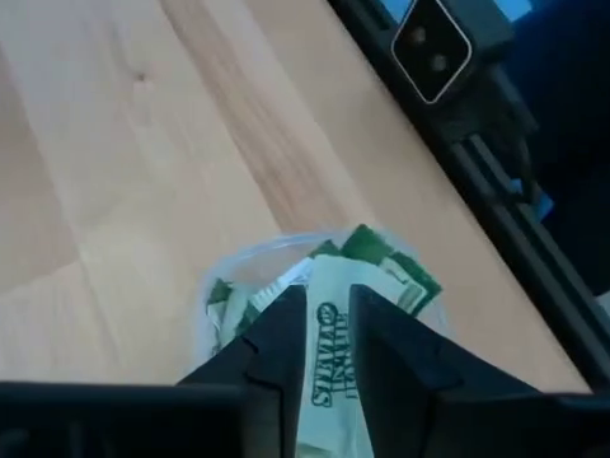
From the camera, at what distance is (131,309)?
0.19 metres

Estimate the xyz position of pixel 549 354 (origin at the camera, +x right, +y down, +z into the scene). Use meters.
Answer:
(0.118, 0.061, 0.205)

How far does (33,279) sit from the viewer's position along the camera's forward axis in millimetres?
185

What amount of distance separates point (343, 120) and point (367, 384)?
6.94 inches

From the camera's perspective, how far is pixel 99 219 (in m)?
0.20

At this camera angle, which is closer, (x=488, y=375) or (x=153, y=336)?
(x=488, y=375)

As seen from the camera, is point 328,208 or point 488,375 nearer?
point 488,375

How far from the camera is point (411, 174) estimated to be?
0.748 feet

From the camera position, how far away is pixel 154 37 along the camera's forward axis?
23.8 centimetres

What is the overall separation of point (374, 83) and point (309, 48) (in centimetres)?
4.4

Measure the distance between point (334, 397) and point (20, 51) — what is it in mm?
251

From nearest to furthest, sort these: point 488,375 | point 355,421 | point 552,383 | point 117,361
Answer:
point 488,375, point 355,421, point 117,361, point 552,383

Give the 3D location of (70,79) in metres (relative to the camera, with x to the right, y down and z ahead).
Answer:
(-0.132, -0.084, 0.222)

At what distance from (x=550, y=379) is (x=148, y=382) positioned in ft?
0.61

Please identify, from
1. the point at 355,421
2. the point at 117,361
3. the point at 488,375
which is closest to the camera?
the point at 488,375

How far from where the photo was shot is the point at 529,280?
0.713 feet

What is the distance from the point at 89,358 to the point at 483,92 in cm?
22.1

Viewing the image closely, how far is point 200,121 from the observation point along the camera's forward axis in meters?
0.22

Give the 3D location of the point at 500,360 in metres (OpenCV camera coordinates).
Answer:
(0.092, 0.063, 0.200)

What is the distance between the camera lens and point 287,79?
0.784ft

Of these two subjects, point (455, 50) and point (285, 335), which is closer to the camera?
point (285, 335)

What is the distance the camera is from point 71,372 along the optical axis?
0.17 meters

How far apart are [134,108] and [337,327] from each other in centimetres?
16.8
